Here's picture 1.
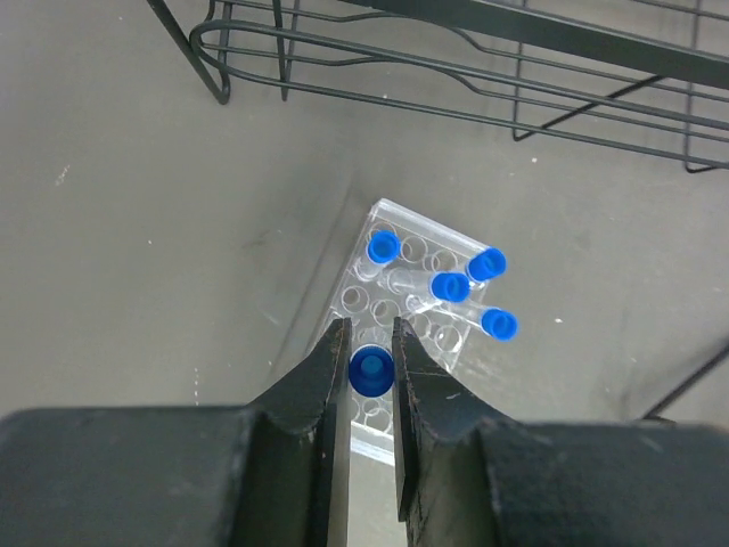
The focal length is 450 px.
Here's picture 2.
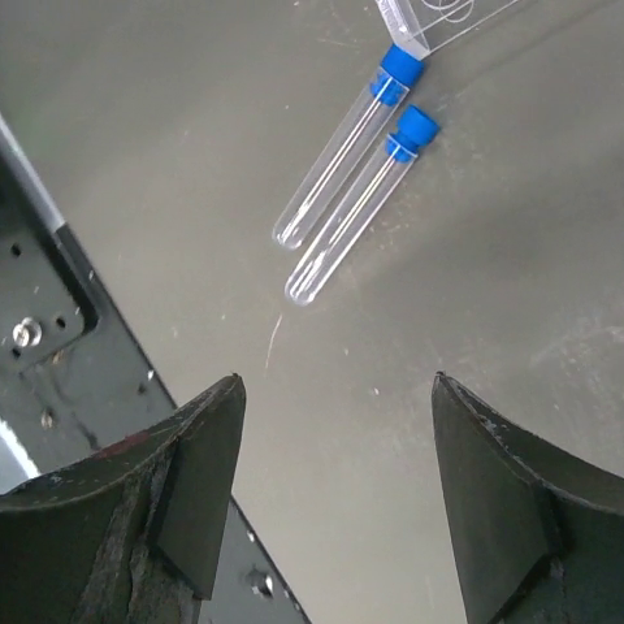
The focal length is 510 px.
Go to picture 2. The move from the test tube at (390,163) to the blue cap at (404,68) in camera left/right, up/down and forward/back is 0.3cm to the right, 2.6cm up and 1.9cm back.
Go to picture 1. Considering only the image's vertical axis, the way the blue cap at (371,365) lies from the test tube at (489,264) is down.
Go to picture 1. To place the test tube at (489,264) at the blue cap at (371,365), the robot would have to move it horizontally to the left in the image.
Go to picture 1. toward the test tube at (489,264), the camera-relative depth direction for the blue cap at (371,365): farther
